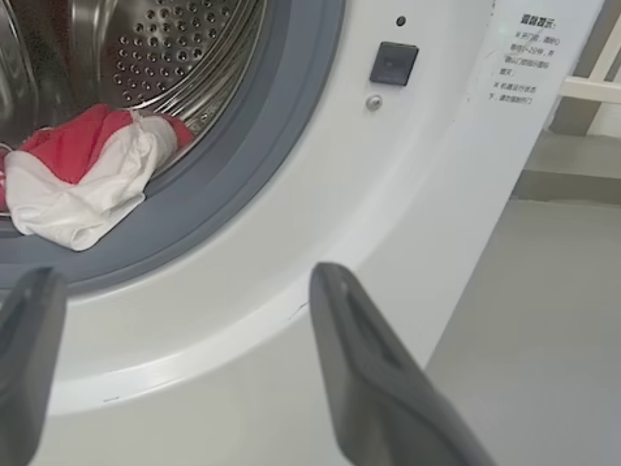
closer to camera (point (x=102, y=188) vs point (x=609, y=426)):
point (x=102, y=188)
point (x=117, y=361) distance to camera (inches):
15.1
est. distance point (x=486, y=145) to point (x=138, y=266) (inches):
7.9
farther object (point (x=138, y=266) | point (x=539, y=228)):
point (x=539, y=228)
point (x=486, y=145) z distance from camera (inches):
14.2
